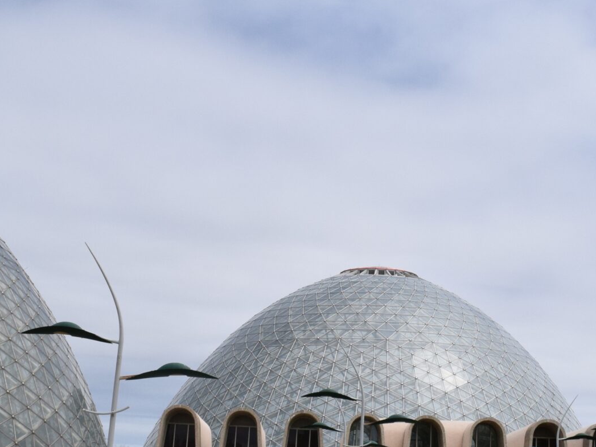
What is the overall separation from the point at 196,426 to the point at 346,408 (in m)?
13.5

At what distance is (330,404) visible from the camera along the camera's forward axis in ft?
232

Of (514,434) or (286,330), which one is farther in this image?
(286,330)

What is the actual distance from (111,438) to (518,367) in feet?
192

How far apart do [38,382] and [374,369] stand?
25.8 metres

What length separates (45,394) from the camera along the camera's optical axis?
184 feet

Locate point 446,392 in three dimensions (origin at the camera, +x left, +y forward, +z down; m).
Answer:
(-11.12, 72.18, 12.48)

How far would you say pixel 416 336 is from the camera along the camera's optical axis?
249ft

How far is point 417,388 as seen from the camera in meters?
71.6

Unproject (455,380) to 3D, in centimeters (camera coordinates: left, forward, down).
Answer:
(-1200, 7336, 1181)

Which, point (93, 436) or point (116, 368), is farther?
point (93, 436)

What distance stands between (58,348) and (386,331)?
25.8m

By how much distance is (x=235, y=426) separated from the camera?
2399 inches

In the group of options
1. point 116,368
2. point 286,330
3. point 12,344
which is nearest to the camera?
point 116,368

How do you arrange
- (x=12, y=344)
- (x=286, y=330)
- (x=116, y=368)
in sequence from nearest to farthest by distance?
(x=116, y=368), (x=12, y=344), (x=286, y=330)

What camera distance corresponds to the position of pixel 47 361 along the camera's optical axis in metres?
58.2

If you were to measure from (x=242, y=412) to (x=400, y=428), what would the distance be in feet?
35.3

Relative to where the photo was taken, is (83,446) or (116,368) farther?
(83,446)

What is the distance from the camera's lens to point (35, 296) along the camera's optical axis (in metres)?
62.0

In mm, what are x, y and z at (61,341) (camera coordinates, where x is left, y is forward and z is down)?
(14461, 62442, 7221)

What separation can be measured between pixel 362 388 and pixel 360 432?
804 centimetres

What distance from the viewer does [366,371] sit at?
237 ft

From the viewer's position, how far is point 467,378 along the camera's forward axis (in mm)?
74006
